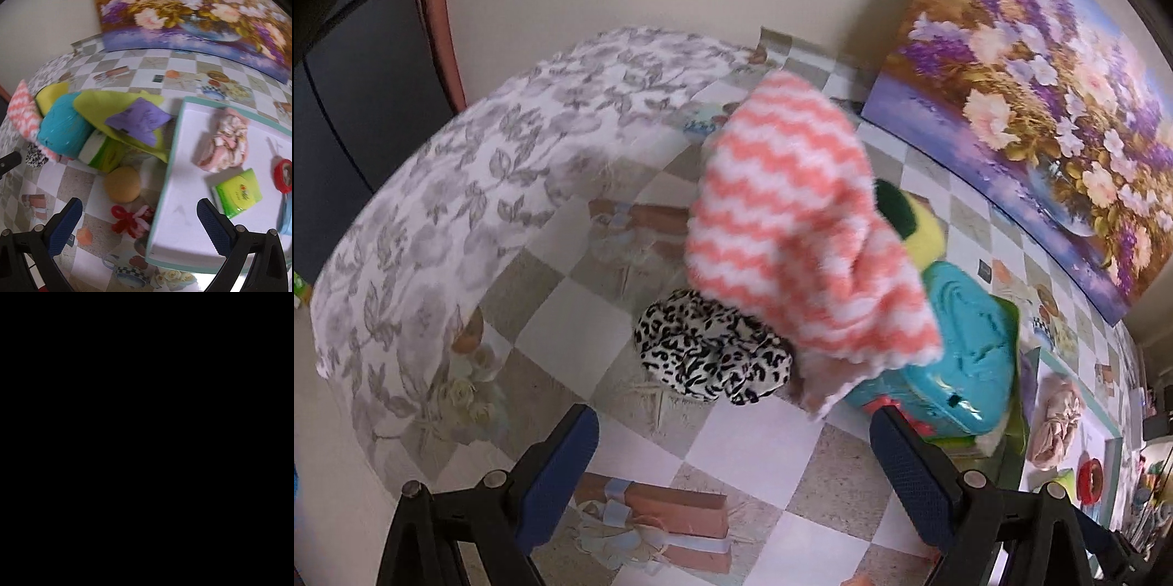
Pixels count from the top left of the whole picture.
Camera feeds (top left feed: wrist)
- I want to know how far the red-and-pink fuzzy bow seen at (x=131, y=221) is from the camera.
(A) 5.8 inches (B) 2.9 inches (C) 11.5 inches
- A
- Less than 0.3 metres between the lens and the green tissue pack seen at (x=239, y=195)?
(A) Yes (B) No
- A
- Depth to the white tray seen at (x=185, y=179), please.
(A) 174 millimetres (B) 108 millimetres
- A
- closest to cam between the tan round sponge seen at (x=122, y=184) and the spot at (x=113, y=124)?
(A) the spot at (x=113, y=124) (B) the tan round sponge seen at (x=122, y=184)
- A
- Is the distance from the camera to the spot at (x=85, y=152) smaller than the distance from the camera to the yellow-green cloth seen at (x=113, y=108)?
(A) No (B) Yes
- B
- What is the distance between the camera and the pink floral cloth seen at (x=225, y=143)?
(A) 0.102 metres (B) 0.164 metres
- B
